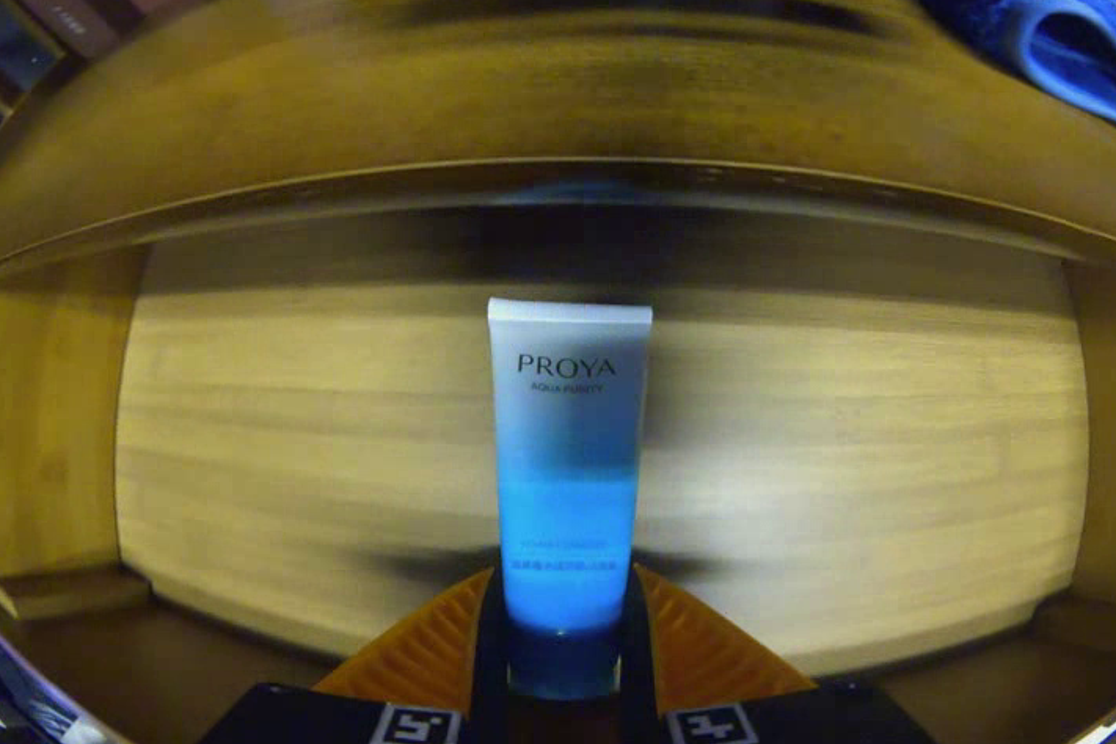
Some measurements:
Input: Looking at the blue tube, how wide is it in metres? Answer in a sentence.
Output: To fit around the blue tube, the fingers should spread 0.031 metres.
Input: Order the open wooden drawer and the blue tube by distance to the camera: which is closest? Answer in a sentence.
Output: The open wooden drawer and the blue tube differ in depth, and the closer of them is the blue tube.
